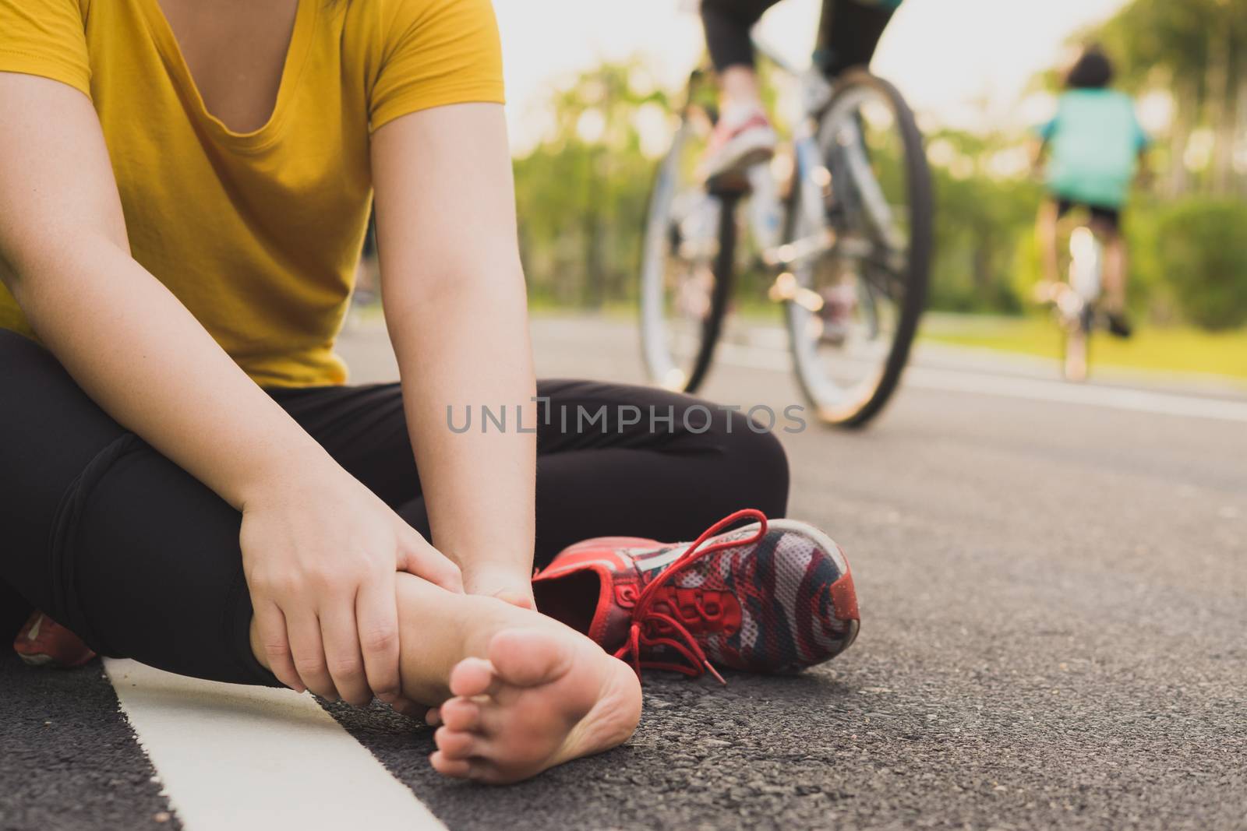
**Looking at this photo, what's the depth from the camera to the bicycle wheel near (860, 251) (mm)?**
The camera is 3181 millimeters from the bicycle wheel near (860, 251).

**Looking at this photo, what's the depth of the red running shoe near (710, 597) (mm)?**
The camera is 1549 millimeters from the red running shoe near (710, 597).

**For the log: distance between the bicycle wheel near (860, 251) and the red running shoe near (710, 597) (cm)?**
The distance is about 171.1 centimeters.

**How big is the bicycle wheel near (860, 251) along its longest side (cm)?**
57.2 centimeters, roughly.

